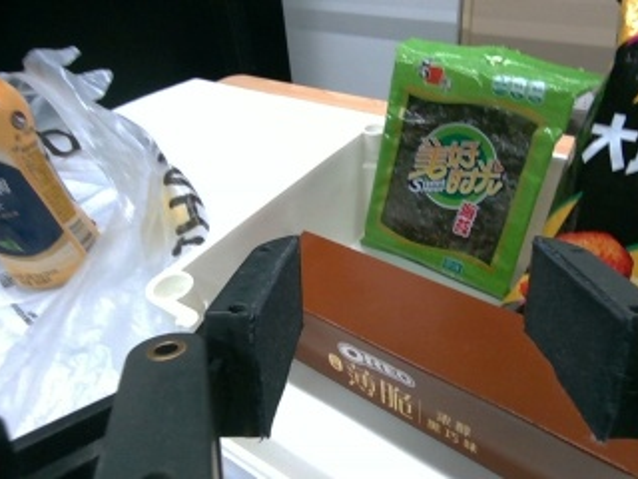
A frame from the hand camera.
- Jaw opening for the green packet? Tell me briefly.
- Just about 0.102 m.
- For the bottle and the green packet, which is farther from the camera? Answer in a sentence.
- That would be the bottle.
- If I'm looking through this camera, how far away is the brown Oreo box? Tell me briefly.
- Approximately 0.182 m.
